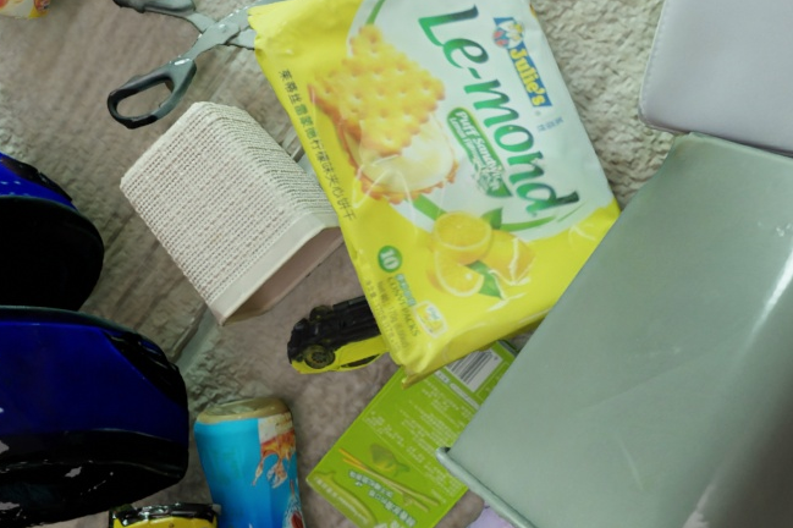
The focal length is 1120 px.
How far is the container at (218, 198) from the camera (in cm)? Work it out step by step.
Endpoints: (163, 133), (299, 282)
Real size ~ 12.5 cm
Apparent size = sqrt((299 - 163)**2 + (282 - 133)**2) = 202 px
Distance = focal length * real size / apparent size = 1120 * 12.5 / 202 = 69.3 cm
